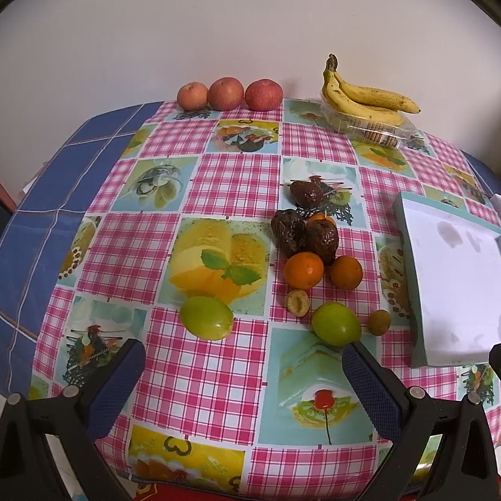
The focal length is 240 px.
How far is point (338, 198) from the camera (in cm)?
29.3
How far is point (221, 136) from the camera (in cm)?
35.7
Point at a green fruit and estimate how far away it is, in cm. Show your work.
Location: (206, 317)
Endpoints: (179, 314), (233, 321)
Apparent span = √((233 − 179)² + (321 − 314)²) = 54 px
True span ≈ 4.9 cm
Distance from the camera = focal length × true span / apparent span = 240 × 4.9 / 54 = 21.8 cm
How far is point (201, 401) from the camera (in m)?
0.19
